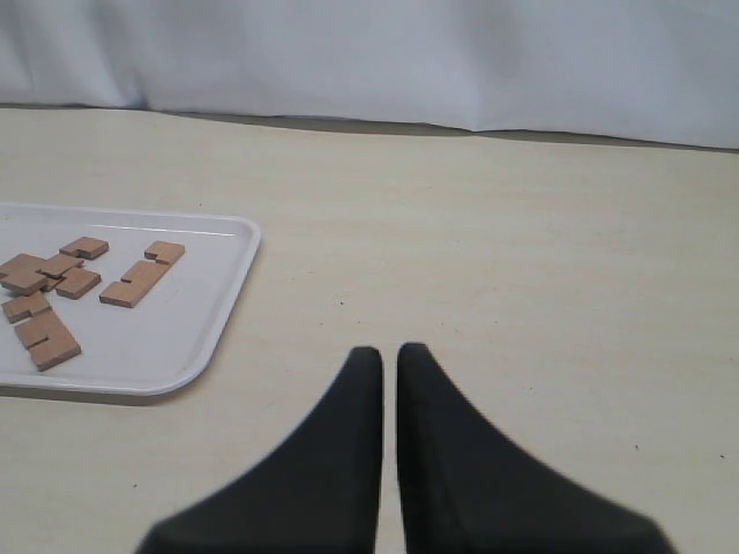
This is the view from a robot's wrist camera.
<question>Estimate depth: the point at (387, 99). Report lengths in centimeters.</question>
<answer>64.7</answer>
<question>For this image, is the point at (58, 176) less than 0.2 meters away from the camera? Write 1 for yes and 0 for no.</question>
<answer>0</answer>
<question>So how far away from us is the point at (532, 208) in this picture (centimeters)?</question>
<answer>53.5</answer>
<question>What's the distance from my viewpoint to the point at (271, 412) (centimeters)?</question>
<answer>32.9</answer>
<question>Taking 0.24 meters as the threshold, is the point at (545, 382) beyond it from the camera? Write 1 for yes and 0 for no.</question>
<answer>1</answer>
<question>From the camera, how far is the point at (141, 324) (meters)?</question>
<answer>0.385</answer>
